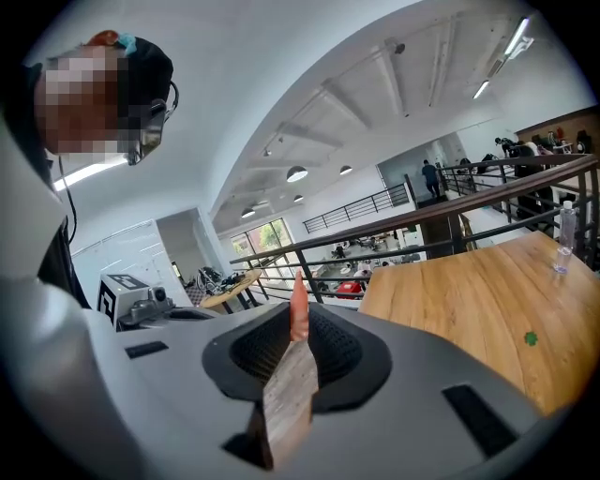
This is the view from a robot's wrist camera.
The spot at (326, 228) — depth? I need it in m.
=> 6.95
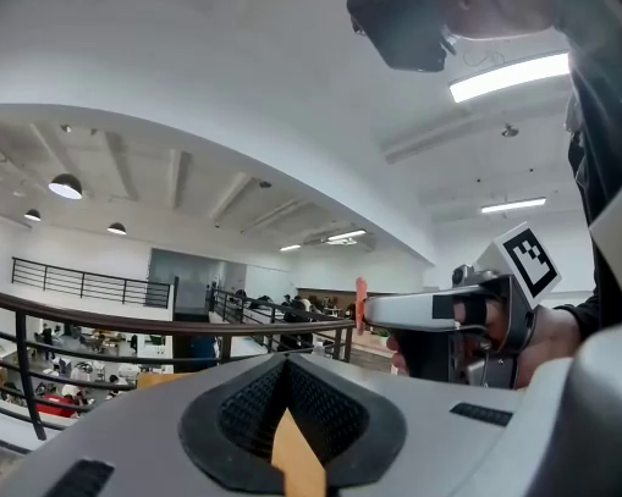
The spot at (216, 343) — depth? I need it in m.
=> 4.19
